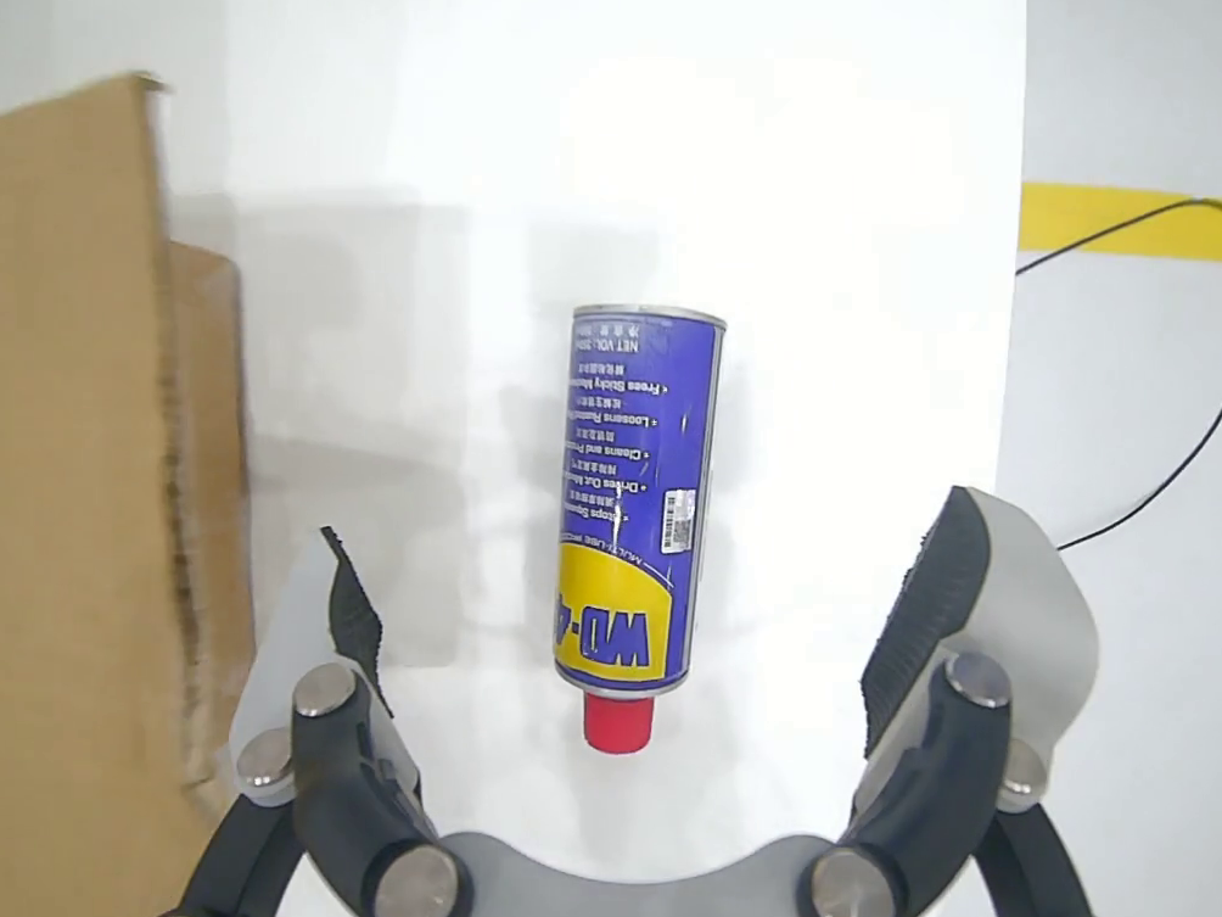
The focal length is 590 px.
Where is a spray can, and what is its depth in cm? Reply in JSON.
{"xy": [631, 508], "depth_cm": 24.0}
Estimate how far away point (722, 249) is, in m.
0.288
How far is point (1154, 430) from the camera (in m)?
0.931
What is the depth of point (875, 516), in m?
0.312
